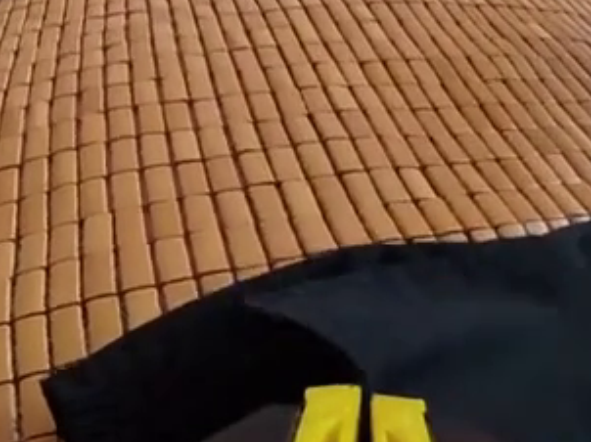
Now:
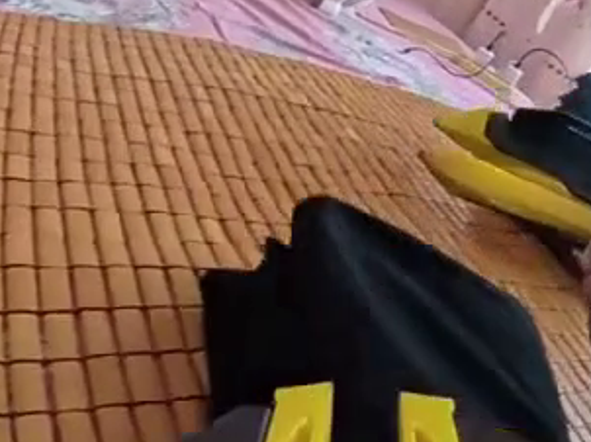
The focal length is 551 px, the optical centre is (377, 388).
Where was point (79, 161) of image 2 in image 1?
[250, 123]
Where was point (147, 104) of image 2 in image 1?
[308, 37]
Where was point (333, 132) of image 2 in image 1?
[518, 31]
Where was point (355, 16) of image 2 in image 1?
out of view
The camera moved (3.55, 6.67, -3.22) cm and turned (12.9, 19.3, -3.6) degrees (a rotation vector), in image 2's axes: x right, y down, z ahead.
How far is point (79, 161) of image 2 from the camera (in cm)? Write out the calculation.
Same point in image 1: (250, 123)
Lens distortion: too large to triangulate
Estimated depth ~ 40.2 cm
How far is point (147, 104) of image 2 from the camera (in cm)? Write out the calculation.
Same point in image 1: (308, 37)
Lens distortion: too large to triangulate
Estimated depth ~ 50.5 cm
